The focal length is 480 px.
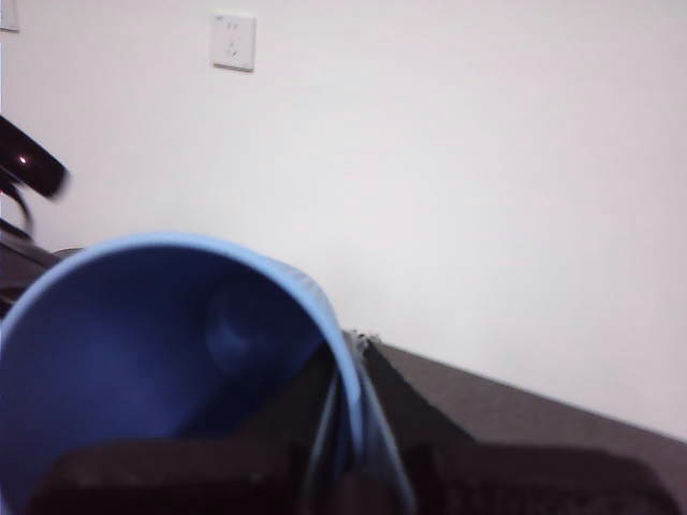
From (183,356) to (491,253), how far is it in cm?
73.4

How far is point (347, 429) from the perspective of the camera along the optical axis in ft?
0.391

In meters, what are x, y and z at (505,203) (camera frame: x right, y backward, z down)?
(0.255, -0.809, -0.088)

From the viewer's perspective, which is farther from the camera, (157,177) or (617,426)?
(157,177)

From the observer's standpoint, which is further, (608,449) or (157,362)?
(608,449)

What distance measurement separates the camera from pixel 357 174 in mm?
875

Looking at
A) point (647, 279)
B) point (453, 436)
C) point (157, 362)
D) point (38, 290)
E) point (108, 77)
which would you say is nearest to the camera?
point (453, 436)

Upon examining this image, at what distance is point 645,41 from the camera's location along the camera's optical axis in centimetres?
67.3

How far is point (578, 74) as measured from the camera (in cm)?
71.2

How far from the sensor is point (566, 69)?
71.5 cm

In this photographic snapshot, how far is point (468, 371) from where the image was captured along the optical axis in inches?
36.89

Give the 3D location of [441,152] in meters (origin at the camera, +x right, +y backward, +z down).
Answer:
(0.150, -0.813, -0.173)

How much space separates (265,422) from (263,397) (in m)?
0.122

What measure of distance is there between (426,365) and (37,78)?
39.28 inches

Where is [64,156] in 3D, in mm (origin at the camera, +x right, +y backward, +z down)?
(-645, -1093, -225)

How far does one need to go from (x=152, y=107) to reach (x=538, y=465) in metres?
1.034

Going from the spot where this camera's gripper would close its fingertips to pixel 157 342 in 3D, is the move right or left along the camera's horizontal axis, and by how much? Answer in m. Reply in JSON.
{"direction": "left", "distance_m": 0.067}

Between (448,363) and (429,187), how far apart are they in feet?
1.152

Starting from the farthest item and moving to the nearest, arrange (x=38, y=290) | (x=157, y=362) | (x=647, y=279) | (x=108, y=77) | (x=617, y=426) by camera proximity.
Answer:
(x=108, y=77) → (x=617, y=426) → (x=647, y=279) → (x=157, y=362) → (x=38, y=290)

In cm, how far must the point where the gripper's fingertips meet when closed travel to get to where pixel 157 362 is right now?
7.5

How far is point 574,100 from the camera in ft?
2.378

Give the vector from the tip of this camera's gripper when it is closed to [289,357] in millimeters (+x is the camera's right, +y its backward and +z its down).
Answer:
(-27, -73, 18)

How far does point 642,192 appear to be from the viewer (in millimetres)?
734

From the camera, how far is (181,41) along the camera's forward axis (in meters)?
0.880

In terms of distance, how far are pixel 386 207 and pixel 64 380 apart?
0.775 meters

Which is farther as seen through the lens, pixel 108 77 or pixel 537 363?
pixel 108 77

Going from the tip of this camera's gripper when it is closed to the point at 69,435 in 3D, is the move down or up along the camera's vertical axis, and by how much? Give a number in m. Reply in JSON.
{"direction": "down", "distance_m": 0.021}
